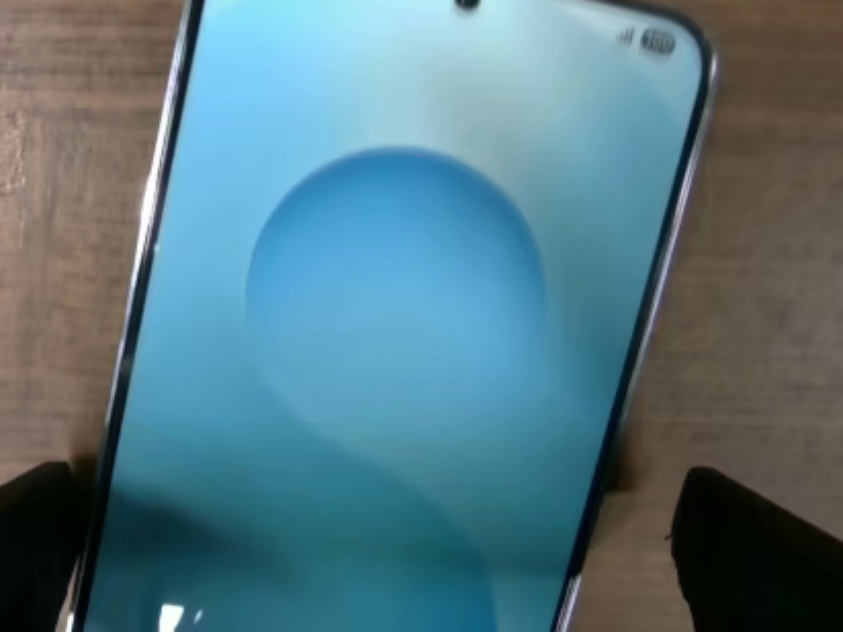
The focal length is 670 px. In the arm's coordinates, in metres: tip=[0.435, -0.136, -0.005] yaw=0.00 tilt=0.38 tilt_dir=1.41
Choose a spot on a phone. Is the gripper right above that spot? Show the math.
Phone: at (434, 107)
Where the gripper would land: (381, 500)
Offset right in the picture ≈ 0.007 m
Offset up in the picture ≈ 0.055 m
Picture right, in the arm's axes = (cos(yaw), sin(yaw)) = (cos(0.00), sin(0.00)) = (1.000, 0.000)
Picture up, in the arm's axes = (-sin(yaw), cos(yaw)) = (0.000, 1.000)
Move = offset right × picture right + offset up × picture up = 0.007 × (1.000, 0.000) + 0.055 × (0.000, 1.000) = (0.007, 0.055) m
New position = tip + move = (0.435, -0.136) + (0.007, 0.055) = (0.442, -0.081) m
Length of the move = √(0.007² + 0.055²) = 0.055 m
Lined up (within 0.02 m)? 0.055 ≥ 0.02, so no
